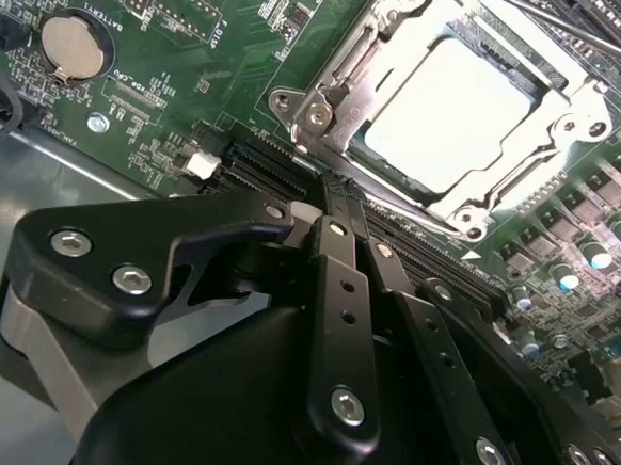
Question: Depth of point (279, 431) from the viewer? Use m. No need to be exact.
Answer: About 0.06 meters.

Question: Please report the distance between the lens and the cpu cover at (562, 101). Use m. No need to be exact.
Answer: About 0.13 meters.

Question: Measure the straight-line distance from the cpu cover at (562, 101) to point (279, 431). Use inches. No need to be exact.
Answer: About 5 inches.

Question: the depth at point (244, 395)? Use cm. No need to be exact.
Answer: About 7 centimeters.

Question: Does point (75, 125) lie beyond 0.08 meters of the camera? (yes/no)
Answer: Yes.

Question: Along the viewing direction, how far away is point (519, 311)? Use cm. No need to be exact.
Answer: About 19 centimeters.

